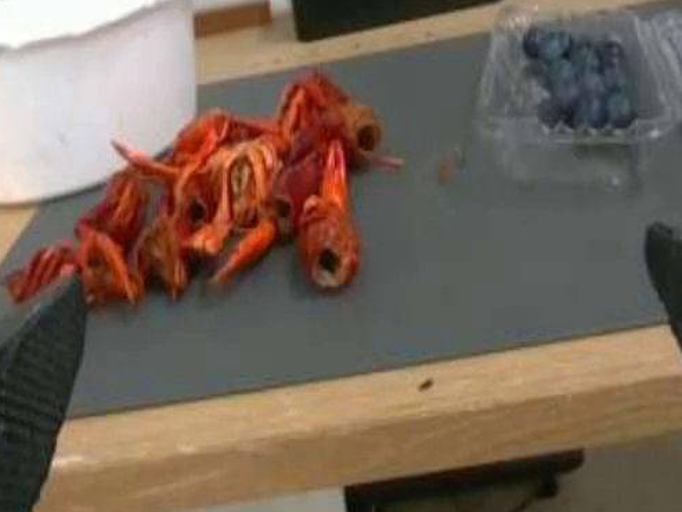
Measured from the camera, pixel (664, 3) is 61.7 centimetres away.
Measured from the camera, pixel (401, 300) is 31.4 centimetres away.
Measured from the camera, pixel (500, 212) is 36.2 centimetres away.
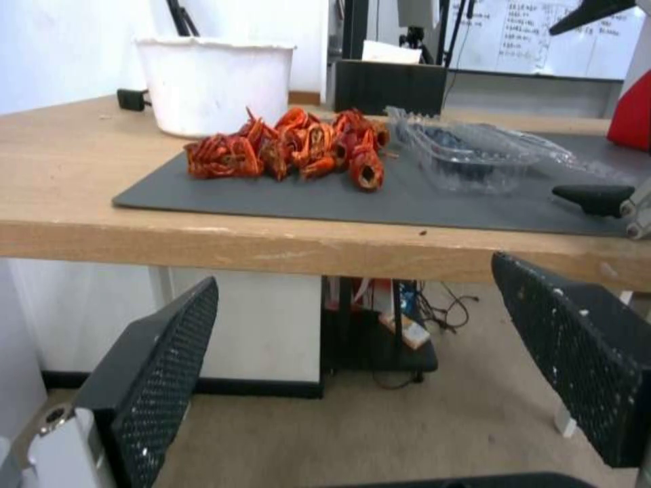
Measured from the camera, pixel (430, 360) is 125.4 centimetres away.
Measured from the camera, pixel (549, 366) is 9.1 centimetres away.
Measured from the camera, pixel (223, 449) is 103.8 centimetres away.
